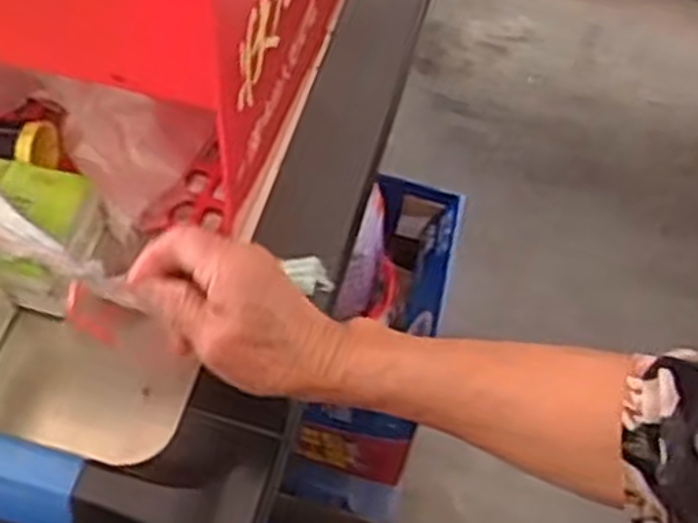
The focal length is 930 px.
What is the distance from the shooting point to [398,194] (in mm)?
1039

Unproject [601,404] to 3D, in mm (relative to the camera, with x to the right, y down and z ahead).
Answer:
(122, 69, 453)

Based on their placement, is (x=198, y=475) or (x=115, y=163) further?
(x=115, y=163)

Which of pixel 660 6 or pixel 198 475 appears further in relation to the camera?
pixel 660 6

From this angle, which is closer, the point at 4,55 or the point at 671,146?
the point at 4,55

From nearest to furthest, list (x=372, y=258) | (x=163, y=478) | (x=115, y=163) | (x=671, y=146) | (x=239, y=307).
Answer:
(x=239, y=307)
(x=163, y=478)
(x=115, y=163)
(x=372, y=258)
(x=671, y=146)

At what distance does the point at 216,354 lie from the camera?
1.524ft

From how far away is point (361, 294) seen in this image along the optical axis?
0.98 meters

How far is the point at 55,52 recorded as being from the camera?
19.23 inches

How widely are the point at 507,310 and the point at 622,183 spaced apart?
324mm

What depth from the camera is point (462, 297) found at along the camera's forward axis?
5.265 ft

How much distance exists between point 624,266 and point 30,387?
49.15 inches

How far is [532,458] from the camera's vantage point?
467 millimetres

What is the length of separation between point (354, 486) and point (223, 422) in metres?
0.59

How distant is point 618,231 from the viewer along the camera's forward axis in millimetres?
1626

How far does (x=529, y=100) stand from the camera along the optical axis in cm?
177.9

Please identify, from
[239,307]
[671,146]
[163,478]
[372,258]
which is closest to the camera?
[239,307]

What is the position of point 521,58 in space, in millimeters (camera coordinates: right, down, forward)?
(341, -405, 1841)

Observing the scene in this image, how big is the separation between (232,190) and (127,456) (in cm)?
17.4

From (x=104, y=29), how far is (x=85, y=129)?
15.2cm

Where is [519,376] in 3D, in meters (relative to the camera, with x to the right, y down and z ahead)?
(0.084, 0.056, 0.461)

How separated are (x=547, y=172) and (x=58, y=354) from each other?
4.056 feet

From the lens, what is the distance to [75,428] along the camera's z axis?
0.54 m
